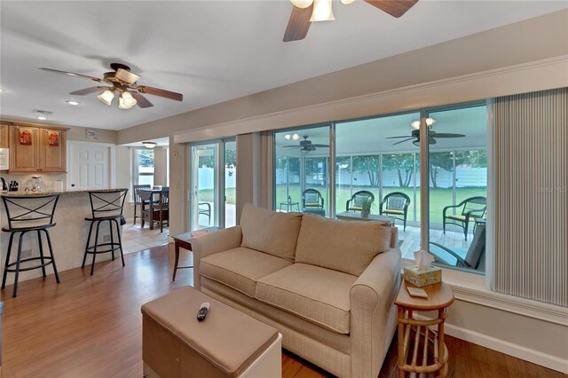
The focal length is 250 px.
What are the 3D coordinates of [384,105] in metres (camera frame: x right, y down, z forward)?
(0.97, -0.81, 2.43)

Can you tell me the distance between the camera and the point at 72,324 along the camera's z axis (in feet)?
7.31

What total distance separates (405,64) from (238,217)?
2.85 meters

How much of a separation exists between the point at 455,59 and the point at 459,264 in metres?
1.81

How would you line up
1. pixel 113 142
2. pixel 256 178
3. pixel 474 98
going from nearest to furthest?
pixel 474 98 < pixel 256 178 < pixel 113 142

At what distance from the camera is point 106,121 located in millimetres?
5406

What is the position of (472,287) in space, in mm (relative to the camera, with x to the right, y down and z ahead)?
(1550, 813, 2064)

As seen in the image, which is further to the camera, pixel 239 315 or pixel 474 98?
pixel 474 98

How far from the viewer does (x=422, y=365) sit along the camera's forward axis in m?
1.72

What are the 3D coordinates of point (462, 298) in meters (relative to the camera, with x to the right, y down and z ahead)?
(1.48, 0.91, 2.08)

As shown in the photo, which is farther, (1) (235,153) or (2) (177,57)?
(1) (235,153)

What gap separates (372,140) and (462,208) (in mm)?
1102

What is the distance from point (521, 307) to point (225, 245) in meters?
2.58

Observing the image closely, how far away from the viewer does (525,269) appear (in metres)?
1.88

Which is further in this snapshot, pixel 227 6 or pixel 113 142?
pixel 113 142

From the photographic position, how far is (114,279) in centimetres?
318

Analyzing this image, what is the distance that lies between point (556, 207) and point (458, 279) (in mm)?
900

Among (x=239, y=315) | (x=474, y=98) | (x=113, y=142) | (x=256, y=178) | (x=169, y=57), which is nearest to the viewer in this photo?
(x=239, y=315)

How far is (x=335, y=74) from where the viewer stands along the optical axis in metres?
2.81

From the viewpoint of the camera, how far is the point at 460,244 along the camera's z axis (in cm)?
235

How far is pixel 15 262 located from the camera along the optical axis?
301cm

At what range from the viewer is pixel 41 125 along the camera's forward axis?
201 inches

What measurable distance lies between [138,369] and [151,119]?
15.7 feet
